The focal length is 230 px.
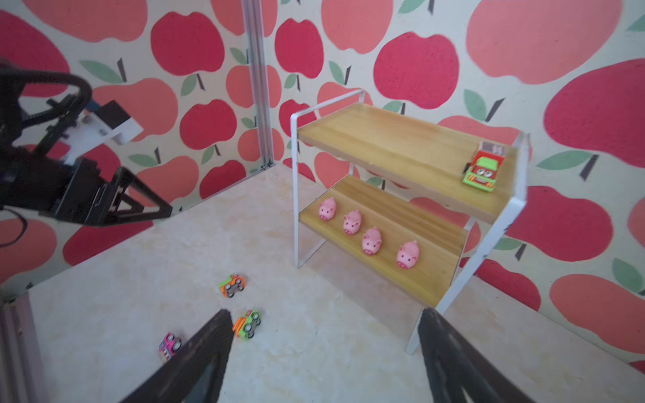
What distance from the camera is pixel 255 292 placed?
0.502 m

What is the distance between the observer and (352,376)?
397 millimetres

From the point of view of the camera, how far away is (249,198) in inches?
29.10

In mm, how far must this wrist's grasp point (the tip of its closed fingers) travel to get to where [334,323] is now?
421

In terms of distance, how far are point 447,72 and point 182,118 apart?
0.680 meters

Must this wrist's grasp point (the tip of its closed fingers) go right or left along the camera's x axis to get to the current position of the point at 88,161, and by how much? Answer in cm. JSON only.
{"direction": "left", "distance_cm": 25.5}

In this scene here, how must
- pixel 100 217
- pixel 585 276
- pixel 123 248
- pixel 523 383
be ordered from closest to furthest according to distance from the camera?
pixel 100 217
pixel 523 383
pixel 585 276
pixel 123 248

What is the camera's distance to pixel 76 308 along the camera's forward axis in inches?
17.89

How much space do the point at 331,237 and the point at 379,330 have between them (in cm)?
21.0

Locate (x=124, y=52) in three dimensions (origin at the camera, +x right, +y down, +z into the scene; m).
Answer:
(-0.441, -0.284, 0.493)

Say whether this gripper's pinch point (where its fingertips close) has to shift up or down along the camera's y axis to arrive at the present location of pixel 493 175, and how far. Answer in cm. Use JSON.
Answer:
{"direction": "up", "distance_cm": 6.7}

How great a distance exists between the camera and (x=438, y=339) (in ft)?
0.264

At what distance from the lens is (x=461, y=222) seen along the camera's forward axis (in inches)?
22.11

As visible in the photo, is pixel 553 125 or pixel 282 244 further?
pixel 282 244

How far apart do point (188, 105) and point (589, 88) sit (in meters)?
0.855

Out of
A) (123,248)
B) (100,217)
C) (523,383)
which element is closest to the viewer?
(100,217)

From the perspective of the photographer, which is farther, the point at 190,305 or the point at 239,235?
the point at 239,235

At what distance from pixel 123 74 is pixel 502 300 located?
98.8cm

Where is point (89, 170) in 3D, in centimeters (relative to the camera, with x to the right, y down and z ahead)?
(-25.6, -2.1, 24.4)

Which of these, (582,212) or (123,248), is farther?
(123,248)

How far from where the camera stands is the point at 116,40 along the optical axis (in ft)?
1.562

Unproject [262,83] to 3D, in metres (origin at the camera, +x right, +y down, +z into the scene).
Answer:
(-0.215, -0.344, 0.767)

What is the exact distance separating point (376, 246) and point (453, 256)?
0.467ft

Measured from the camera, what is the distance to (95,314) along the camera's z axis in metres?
0.450

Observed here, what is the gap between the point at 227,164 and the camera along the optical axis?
81.9 centimetres

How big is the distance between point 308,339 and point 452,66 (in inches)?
22.69

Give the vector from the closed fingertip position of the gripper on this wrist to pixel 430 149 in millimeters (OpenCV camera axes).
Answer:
(151, -106, 229)
